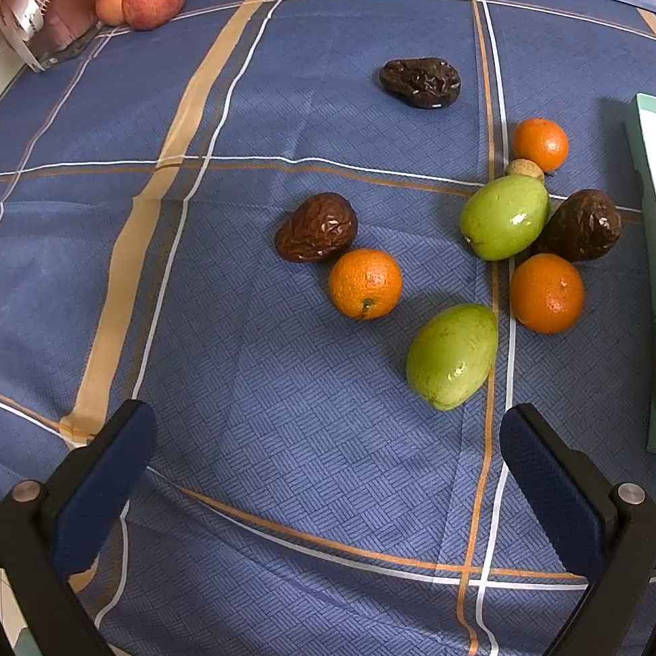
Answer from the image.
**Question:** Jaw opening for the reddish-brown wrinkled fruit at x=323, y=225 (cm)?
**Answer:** Roughly 3.1 centimetres

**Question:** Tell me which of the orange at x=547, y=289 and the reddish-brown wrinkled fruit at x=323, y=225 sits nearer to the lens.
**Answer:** The orange

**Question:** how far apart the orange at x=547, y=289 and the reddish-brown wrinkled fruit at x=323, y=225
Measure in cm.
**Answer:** Roughly 11.3 centimetres

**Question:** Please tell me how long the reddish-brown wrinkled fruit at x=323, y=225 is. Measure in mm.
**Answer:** Roughly 45 millimetres

